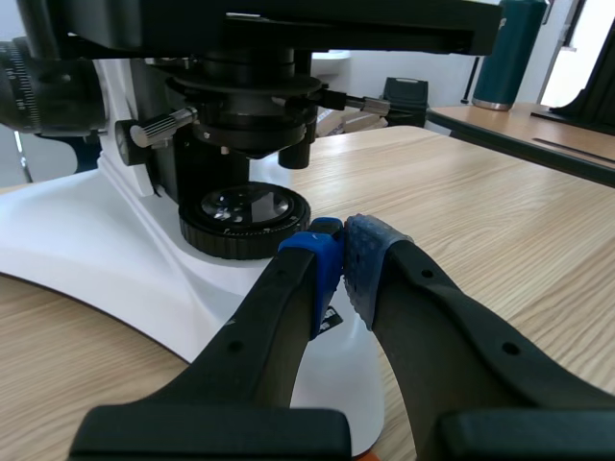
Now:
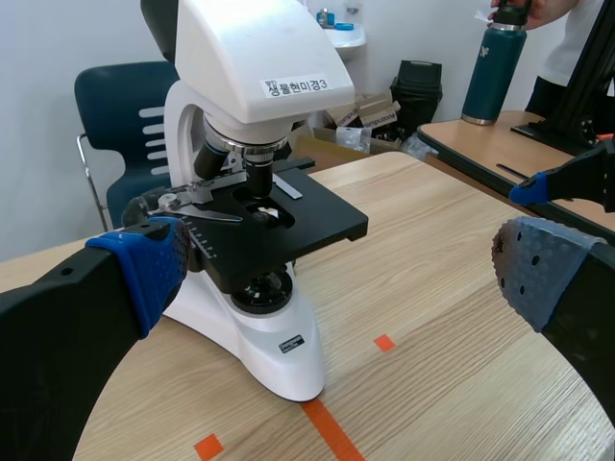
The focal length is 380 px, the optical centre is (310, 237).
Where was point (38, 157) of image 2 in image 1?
out of view
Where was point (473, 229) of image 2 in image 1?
[536, 195]
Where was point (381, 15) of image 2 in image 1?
hidden
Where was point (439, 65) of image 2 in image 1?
[425, 83]
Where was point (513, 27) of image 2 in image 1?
out of view
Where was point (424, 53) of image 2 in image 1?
[408, 72]
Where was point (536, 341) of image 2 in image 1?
out of view
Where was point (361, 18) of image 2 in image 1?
hidden
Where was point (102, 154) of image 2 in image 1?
[46, 145]
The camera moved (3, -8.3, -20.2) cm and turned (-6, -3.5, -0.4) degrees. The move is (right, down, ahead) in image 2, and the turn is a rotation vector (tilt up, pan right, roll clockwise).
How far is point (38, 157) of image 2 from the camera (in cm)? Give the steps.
Match in image 1: out of view, so can't triangulate
Depth: about 110.6 cm
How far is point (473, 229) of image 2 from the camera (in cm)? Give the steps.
Match in image 1: (536, 195)
Lens distortion: small
With the camera's turn undone = (536, 195) rotated by (6, 3.5, 0.4) degrees = (574, 153)
Shift in x = 574 - 473 = 101 px
Pixels from centre = 574 - 310 = 264 px
Depth = (focal length * move right - pixels from centre * move ahead) / shift = (380 * 3 - 264 * (-20.2)) / 101 = (1140 - (-5332.8)) / 101 = 6472.8 / 101 = 64.1 cm
